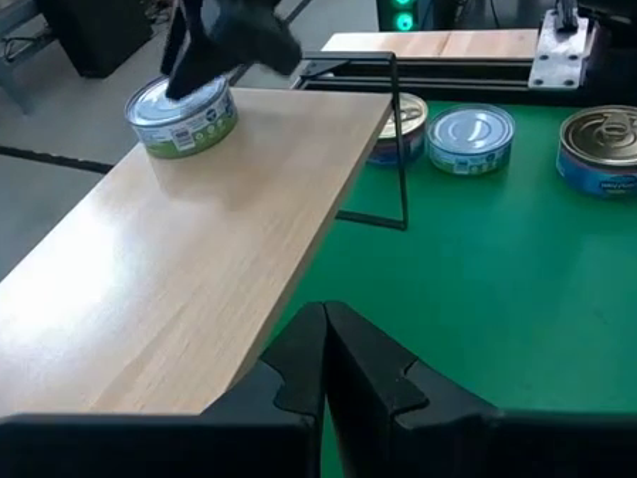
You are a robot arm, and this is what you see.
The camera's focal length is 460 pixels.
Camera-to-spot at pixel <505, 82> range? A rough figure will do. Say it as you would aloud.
Five hundred fifty-nine millimetres.
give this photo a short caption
robot workspace with cans and a wooden board
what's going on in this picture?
a black gripper hovers over a can at the edge of a light wooden board, with more cans on a green surface to the right and another gripper's dark jaws in the foreground.
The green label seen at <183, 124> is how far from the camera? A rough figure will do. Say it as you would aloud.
Three hundred forty-three millimetres.
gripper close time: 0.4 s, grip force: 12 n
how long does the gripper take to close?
the gripper takes 0.4 s to close.
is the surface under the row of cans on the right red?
no, it's green
